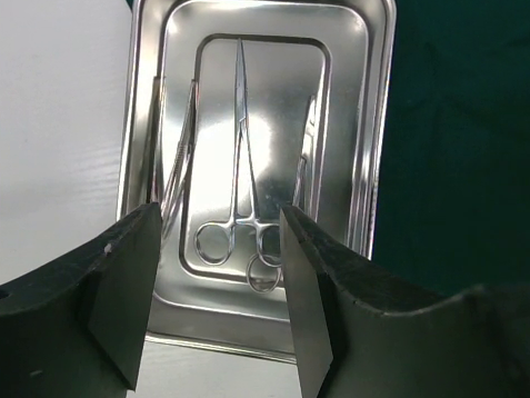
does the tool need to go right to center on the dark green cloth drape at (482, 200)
yes

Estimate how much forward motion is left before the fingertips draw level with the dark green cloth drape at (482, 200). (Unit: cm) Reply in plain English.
Close to 8.1 centimetres.

